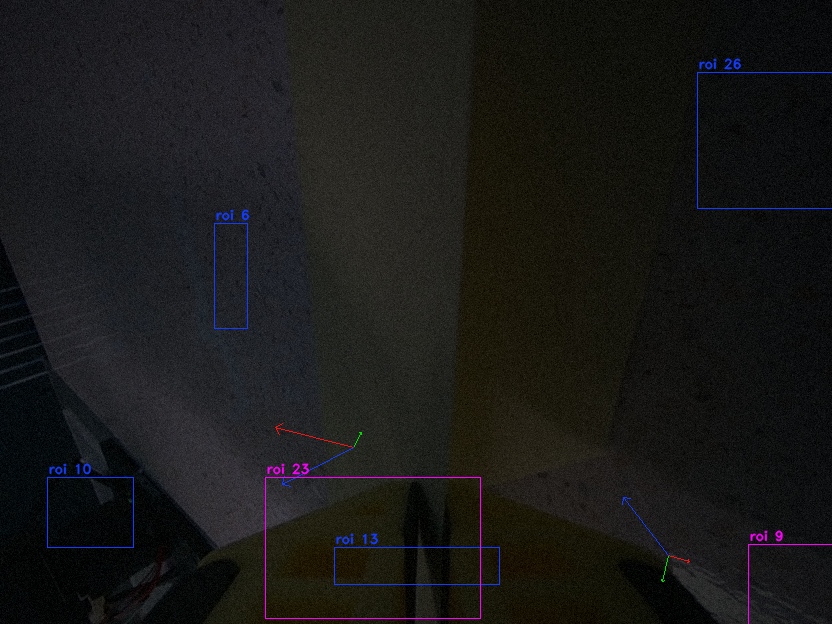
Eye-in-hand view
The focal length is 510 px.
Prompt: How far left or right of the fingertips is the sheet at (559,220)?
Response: Right: 1.9 cm

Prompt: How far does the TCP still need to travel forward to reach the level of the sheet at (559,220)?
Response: 0.5 cm

